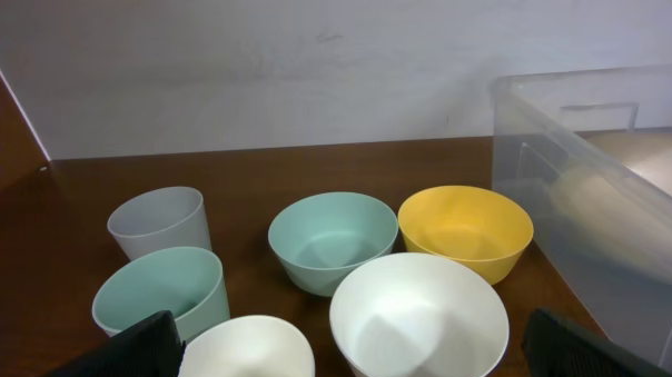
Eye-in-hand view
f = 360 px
Gripper needs to go left or right to reach the white cup at [175, 227]? -> left
The gripper tips — how far from the small teal bowl at [334, 231] (centimeters)? -> 29.9 cm
Is the white bowl at [420, 318] found on the right side of the jaws from the camera's view? Write 1 for yes and 0 for no. -> 1
What direction, left or right, puts the gripper in line with the yellow bowl at [464, 224]? -> right
Tell me the along-axis distance from the gripper's tips to the white cup at [175, 227]. Give it in centimeters. -> 17.4 cm
